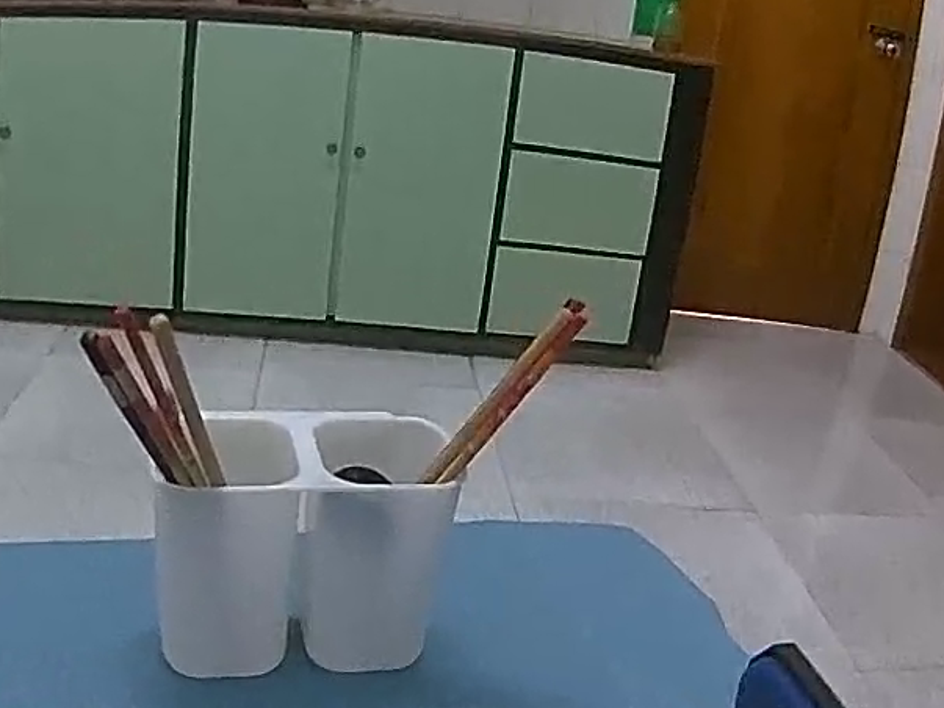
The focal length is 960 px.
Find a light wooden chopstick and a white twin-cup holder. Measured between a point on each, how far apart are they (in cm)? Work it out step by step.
Light wooden chopstick: at (518, 378), depth ~ 43.8 cm
White twin-cup holder: at (318, 547), depth ~ 46.0 cm
Difference across the image ~ 12.4 cm
Depth difference = 46.0 - 43.8 = 2.2 cm
Total distance = sqrt(difference across the image**2 + depth difference**2) = sqrt(12.4**2 + 2.2**2) = 12.6 cm
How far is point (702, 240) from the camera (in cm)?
277.2
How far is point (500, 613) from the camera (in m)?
0.55
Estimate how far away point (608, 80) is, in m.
2.05
